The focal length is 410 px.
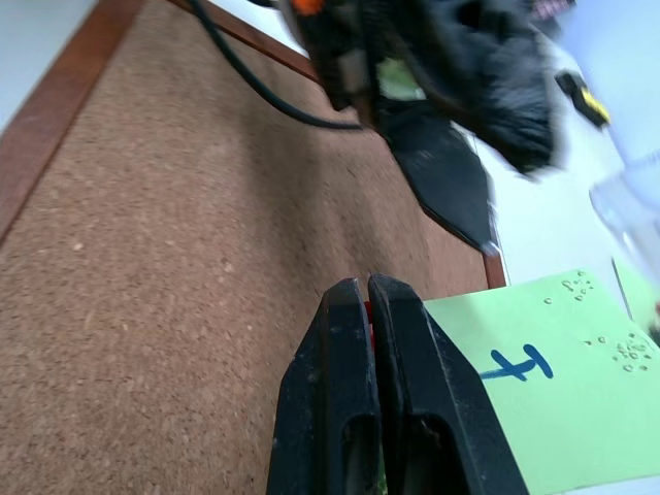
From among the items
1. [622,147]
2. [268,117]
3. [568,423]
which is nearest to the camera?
[568,423]

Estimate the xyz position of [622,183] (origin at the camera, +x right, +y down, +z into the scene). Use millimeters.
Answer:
(323, -72, 439)

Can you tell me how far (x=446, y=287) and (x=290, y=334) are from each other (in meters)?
0.116

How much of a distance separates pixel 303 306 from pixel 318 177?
82 millimetres

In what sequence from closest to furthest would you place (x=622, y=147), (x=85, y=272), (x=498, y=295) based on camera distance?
(x=498, y=295) → (x=85, y=272) → (x=622, y=147)

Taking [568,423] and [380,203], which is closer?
[568,423]

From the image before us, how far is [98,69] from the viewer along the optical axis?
0.618ft

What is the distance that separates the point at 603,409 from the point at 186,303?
139 millimetres

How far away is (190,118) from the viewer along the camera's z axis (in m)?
0.205

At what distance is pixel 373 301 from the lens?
89 millimetres

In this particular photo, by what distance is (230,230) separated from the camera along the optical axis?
0.188 metres

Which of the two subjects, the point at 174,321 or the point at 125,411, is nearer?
the point at 125,411

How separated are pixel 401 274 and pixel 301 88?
0.137 meters

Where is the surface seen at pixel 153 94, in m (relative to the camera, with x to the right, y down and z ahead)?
(-0.085, -0.076, 0.199)

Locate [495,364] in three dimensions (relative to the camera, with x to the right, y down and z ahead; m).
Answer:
(0.045, 0.031, 0.107)

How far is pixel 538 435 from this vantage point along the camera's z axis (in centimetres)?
9.4

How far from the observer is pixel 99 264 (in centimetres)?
15.1

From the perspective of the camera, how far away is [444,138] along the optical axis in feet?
0.408

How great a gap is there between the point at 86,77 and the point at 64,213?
73 millimetres

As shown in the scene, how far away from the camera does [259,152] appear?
0.219 metres

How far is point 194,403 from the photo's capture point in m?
0.147

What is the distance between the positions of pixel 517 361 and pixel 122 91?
0.198 m

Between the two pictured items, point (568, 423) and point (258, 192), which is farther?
point (258, 192)
